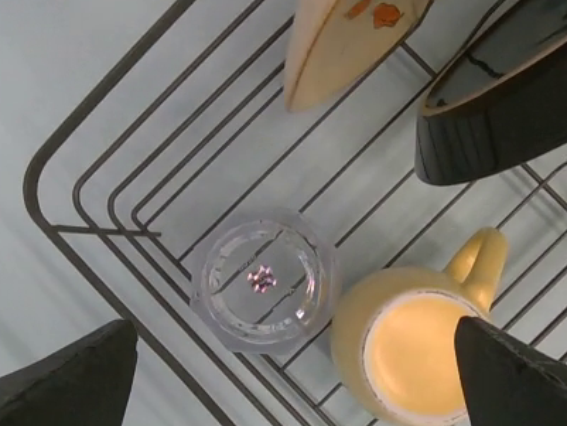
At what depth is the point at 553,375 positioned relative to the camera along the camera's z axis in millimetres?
97

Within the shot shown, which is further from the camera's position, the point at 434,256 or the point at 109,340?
the point at 434,256

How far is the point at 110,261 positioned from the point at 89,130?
86 mm

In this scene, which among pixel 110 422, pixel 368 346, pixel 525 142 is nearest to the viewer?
pixel 110 422

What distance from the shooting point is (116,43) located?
37.6cm

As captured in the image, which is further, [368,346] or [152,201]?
[152,201]

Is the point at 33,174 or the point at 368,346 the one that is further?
the point at 33,174

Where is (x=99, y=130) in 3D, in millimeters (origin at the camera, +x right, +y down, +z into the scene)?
(-119, -53, 371)

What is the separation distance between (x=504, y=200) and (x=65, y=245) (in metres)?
0.25

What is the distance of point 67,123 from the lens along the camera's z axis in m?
0.26

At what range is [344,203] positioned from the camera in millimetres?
350

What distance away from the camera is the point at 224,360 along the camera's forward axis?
1.154 ft

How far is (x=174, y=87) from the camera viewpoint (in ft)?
1.07

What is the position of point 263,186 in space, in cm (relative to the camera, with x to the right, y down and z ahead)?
(-1.2, -1.7, 35.5)

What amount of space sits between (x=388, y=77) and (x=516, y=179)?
102mm

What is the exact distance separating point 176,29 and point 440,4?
16.8 centimetres

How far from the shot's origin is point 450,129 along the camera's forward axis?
0.23 metres

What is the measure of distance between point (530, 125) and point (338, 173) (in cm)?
16.0

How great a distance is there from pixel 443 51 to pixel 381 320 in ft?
0.66

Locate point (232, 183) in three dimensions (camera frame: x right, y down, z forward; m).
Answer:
(-0.032, -0.019, 0.358)

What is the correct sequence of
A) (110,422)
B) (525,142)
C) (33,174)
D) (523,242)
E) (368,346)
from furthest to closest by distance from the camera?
(523,242), (33,174), (368,346), (525,142), (110,422)

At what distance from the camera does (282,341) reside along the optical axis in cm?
24.6

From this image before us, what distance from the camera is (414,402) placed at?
0.720 feet
